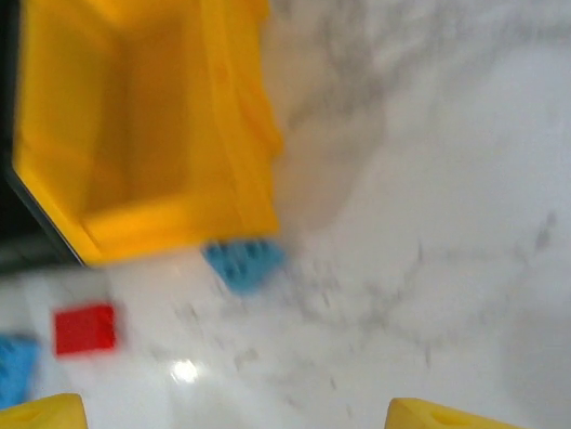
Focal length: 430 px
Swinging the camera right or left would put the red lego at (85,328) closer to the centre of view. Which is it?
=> left
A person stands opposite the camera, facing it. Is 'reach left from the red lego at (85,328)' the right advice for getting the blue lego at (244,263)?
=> yes
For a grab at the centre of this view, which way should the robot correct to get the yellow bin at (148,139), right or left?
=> left
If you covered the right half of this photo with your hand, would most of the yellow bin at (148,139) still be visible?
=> yes
